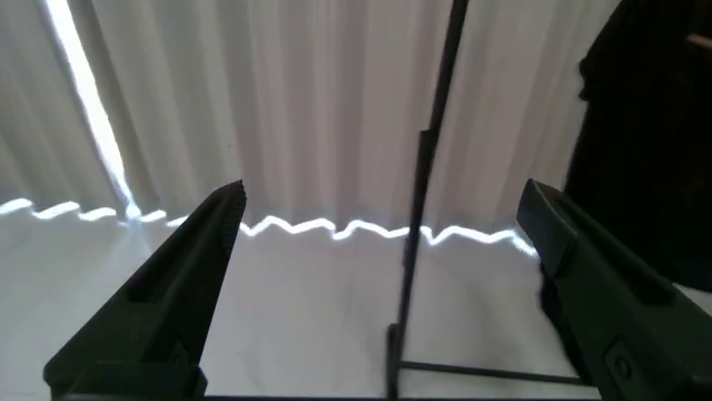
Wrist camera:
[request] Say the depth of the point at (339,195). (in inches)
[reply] In camera coordinates, the point at (339,195) has a depth of 57.7 inches.
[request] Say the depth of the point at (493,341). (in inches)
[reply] In camera coordinates, the point at (493,341) has a depth of 44.8 inches.
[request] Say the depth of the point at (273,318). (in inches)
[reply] In camera coordinates, the point at (273,318) has a depth of 46.2 inches.
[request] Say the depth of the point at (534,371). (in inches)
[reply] In camera coordinates, the point at (534,371) has a depth of 41.7 inches.
